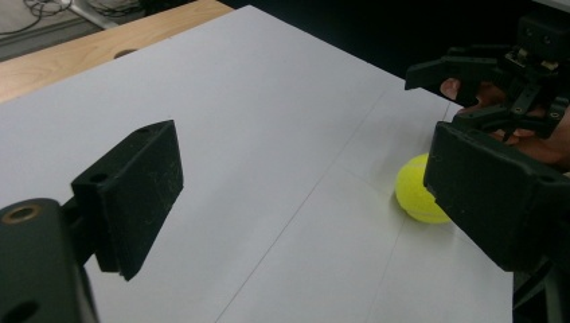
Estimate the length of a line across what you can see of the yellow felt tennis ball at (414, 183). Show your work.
Physical size ≈ 5.8 cm
Endpoints: (407, 162), (427, 222)
Size in the image = √((427 − 407)² + (222 − 162)²) = 63 px
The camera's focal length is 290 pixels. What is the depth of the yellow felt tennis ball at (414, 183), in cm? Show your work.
Distance from the camera = focal length × physical size ÷ size in the image = 290 × 5.8 ÷ 63 = 26.7 cm
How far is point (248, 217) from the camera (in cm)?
26.0
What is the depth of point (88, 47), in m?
0.410
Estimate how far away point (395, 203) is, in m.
0.305
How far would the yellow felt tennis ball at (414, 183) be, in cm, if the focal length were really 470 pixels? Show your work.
Distance from the camera = focal length × physical size ÷ size in the image = 470 × 5.8 ÷ 63 = 43.3 cm
